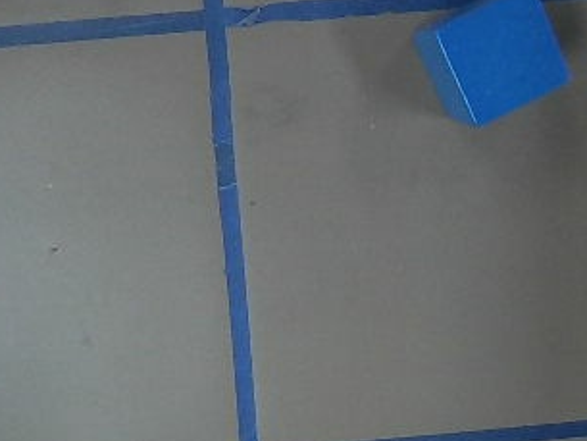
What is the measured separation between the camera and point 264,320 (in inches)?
18.94

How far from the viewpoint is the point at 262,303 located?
479mm

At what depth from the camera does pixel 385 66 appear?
1.514ft

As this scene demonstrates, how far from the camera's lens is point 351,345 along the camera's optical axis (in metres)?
0.488

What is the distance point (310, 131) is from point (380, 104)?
38 millimetres

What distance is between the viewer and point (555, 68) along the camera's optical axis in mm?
418

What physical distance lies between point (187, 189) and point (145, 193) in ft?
0.072

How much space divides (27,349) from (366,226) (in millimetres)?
193

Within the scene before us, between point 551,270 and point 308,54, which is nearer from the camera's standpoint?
point 308,54

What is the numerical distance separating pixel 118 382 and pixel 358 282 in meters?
0.142

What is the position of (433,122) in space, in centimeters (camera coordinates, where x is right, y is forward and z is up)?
(7.2, 46.9, 5.0)

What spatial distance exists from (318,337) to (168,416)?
0.094 m

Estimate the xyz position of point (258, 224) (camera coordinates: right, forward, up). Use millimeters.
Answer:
(-18, 471, -2)

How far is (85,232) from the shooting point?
0.463m

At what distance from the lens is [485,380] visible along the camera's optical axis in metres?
0.500

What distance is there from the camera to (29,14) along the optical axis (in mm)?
441

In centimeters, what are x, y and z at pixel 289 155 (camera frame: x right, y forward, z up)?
(-0.2, 46.5, 3.4)

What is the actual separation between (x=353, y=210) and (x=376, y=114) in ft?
0.168

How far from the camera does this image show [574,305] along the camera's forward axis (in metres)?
0.496

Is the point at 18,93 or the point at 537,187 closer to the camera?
the point at 18,93

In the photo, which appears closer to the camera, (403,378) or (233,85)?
(233,85)
